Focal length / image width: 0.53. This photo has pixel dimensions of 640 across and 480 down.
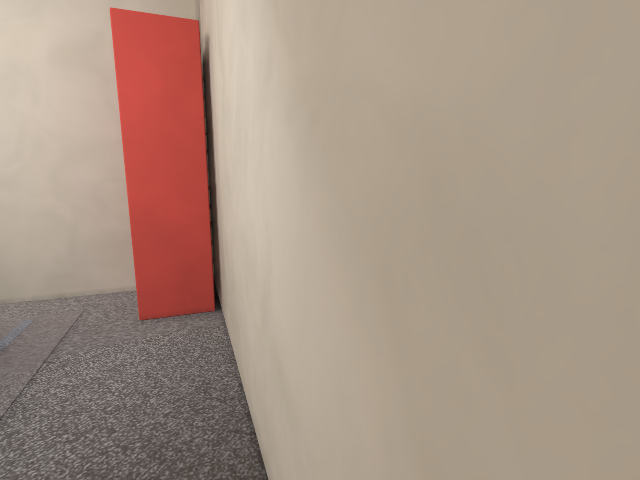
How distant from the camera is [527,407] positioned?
21.7cm

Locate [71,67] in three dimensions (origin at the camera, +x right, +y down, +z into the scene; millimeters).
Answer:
(-1868, -1296, 2631)

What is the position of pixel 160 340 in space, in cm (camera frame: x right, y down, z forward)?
(-95.9, 60.4, 210.6)

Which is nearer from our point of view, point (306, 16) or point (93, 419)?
point (306, 16)

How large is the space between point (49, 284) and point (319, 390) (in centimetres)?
310.3

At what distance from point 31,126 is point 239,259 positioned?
7.619 feet

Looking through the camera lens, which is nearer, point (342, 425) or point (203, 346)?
point (342, 425)

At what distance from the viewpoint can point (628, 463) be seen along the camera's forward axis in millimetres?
167

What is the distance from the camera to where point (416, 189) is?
30.8 centimetres

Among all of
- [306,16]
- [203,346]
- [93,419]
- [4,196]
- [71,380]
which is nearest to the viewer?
[306,16]

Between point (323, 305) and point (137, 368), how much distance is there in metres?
1.659

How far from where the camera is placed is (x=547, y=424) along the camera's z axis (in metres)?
0.205

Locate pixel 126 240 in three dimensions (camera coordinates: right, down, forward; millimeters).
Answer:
(-1632, 4, 2952)

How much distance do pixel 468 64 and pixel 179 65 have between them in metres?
2.425

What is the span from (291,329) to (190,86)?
81.83 inches

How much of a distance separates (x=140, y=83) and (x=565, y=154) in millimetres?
2511

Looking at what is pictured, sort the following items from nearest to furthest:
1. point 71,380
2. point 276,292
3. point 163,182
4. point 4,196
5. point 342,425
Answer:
point 342,425
point 276,292
point 71,380
point 163,182
point 4,196

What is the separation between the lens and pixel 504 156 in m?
0.221

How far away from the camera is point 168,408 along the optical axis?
4.872ft

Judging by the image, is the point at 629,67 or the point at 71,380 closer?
the point at 629,67

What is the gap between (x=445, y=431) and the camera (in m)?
0.292

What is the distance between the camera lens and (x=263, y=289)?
3.321ft

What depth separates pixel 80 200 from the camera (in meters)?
2.790
